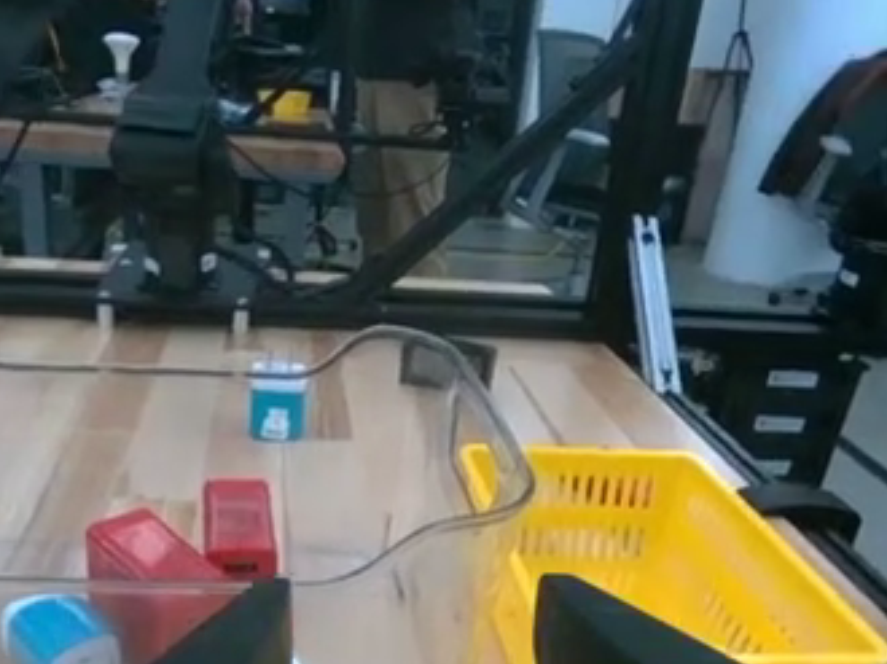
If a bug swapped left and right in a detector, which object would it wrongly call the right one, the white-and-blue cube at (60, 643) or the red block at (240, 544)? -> the white-and-blue cube
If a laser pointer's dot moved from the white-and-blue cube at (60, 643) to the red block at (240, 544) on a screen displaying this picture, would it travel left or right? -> right
